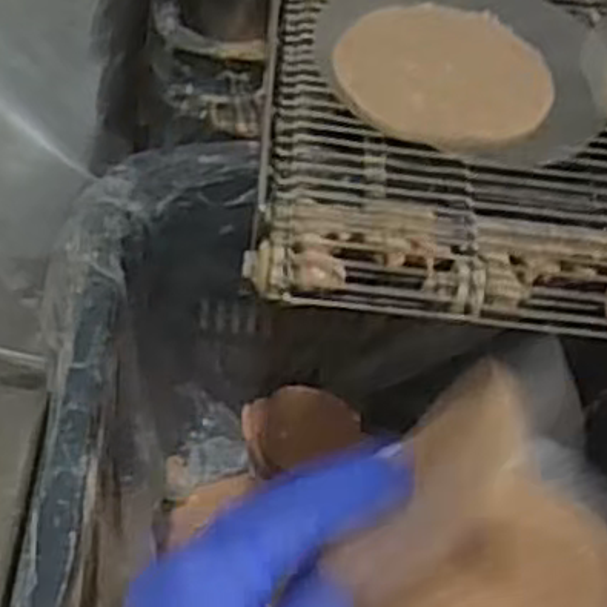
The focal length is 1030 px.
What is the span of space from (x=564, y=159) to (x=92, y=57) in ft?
1.559

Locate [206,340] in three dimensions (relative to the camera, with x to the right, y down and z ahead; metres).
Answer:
(-0.072, 0.027, 0.759)

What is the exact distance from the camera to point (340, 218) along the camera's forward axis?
1.257ft

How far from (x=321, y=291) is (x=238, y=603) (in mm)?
123

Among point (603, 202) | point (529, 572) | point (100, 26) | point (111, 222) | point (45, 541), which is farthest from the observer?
point (100, 26)

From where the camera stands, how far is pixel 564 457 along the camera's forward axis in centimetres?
40.0

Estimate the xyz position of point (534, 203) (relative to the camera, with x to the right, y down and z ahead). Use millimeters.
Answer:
(86, -37, 398)

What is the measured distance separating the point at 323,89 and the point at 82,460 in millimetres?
213

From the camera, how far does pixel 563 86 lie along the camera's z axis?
0.427m

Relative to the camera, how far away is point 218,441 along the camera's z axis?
0.780 metres

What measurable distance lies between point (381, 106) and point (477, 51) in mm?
57

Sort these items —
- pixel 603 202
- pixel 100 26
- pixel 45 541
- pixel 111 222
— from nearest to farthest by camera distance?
pixel 603 202
pixel 45 541
pixel 111 222
pixel 100 26

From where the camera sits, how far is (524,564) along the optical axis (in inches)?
14.22

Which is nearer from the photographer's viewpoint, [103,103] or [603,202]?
[603,202]

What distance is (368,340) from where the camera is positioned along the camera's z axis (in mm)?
751

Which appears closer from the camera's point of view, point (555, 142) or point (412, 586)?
point (412, 586)

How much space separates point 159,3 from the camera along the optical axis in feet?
2.598

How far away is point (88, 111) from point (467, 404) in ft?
1.666

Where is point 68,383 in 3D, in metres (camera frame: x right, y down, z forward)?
(-0.121, 0.041, 0.523)

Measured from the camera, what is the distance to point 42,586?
440mm

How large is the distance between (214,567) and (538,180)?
0.202 meters

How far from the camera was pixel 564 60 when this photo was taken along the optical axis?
437mm

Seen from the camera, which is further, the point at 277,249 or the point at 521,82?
the point at 521,82
